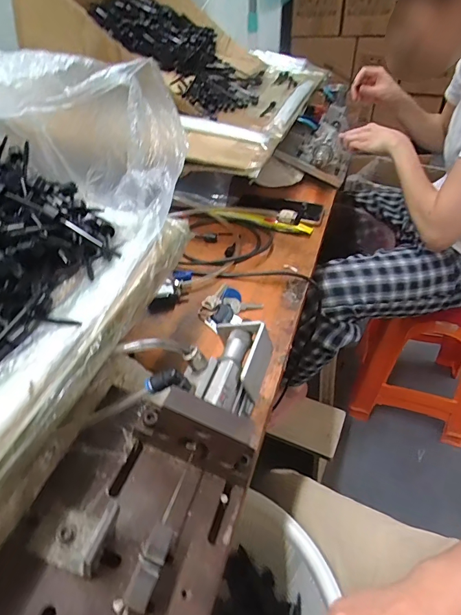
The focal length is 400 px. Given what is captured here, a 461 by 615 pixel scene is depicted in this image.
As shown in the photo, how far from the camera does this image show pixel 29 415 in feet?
0.826

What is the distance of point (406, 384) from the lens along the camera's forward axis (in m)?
1.426

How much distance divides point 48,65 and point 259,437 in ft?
1.305

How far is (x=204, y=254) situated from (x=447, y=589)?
19.94 inches

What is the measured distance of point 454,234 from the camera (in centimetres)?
73.9

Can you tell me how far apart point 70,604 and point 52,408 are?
12.6 cm

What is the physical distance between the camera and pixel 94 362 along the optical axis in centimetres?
30.1

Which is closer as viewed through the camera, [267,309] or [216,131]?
[267,309]

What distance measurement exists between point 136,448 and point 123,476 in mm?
24

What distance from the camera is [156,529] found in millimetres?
272

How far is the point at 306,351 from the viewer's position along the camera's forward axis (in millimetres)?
801

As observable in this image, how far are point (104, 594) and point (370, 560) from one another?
1.067 ft

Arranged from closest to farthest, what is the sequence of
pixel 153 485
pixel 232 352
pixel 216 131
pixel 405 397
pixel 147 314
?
pixel 153 485, pixel 232 352, pixel 147 314, pixel 216 131, pixel 405 397

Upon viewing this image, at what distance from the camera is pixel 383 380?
1.150 m

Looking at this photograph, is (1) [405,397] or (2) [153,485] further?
(1) [405,397]

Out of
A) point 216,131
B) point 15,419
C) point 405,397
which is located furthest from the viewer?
point 405,397

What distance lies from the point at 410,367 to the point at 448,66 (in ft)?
3.011

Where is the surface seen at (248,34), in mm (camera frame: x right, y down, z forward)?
(77, -1139, 1655)

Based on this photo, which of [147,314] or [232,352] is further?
[147,314]

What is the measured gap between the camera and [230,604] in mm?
523

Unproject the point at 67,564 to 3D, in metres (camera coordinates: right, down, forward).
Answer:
(-0.109, 0.172, 0.265)

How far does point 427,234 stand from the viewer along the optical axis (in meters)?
0.735

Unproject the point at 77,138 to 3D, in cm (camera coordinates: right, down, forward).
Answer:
(-18.8, -20.7, 48.7)
